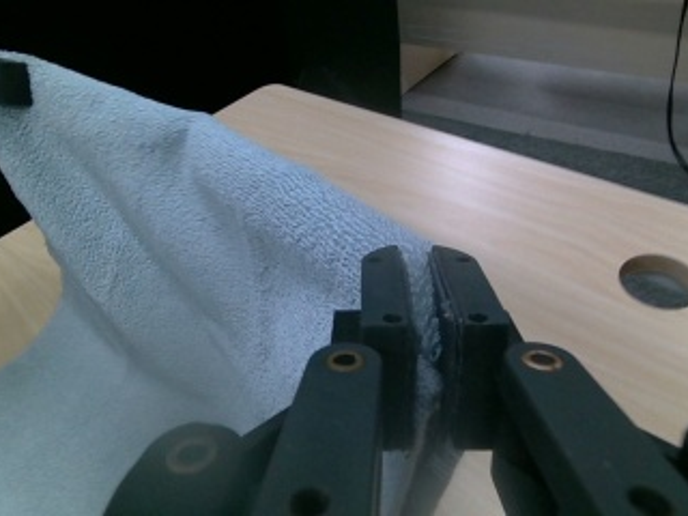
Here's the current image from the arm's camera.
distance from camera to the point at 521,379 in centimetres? 6
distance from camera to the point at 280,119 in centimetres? 57
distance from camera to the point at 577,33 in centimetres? 125
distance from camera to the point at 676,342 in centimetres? 27
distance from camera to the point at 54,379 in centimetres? 34
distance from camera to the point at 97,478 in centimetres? 28
